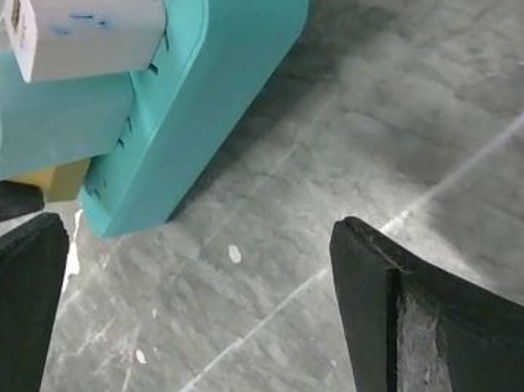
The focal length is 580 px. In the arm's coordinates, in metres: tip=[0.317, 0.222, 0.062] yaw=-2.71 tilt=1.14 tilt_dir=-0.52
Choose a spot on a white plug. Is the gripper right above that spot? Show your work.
White plug: at (84, 18)
Where the gripper would land: (337, 205)
Gap right in the image ≈ -0.012 m
Gap up in the image ≈ 0.051 m
Image right, in the arm's axes = (cos(yaw), sin(yaw)) = (cos(-2.71), sin(-2.71)) = (-0.908, -0.418)
Image up, in the arm's axes = (-sin(yaw), cos(yaw)) = (0.418, -0.908)
Move = gap right × image right + gap up × image up = -0.012 × (-0.908, -0.418) + 0.051 × (0.418, -0.908) = (0.032, -0.041) m
Goal = tip + move = (0.317, 0.222) + (0.032, -0.041) = (0.349, 0.181) m
Distance to move = √(0.032² + (-0.041)²) = 0.052 m
Lined up (within 0.02 m)? 0.052 ≥ 0.02, so no
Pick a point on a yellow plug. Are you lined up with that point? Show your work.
Yellow plug: at (60, 182)
Where the gripper would land: (337, 205)
Gap right in the image ≈ -0.090 m
Gap up in the image ≈ 0.003 m
Image right, in the arm's axes = (cos(yaw), sin(yaw)) = (cos(-2.71), sin(-2.71)) = (-0.908, -0.418)
Image up, in the arm's axes = (-sin(yaw), cos(yaw)) = (0.418, -0.908)
Move = gap right × image right + gap up × image up = -0.090 × (-0.908, -0.418) + 0.003 × (0.418, -0.908) = (0.083, 0.035) m
Goal = tip + move = (0.317, 0.222) + (0.083, 0.035) = (0.400, 0.257) m
Distance to move = √(0.083² + 0.035²) = 0.090 m
Lined up (within 0.02 m)? 0.090 ≥ 0.02, so no
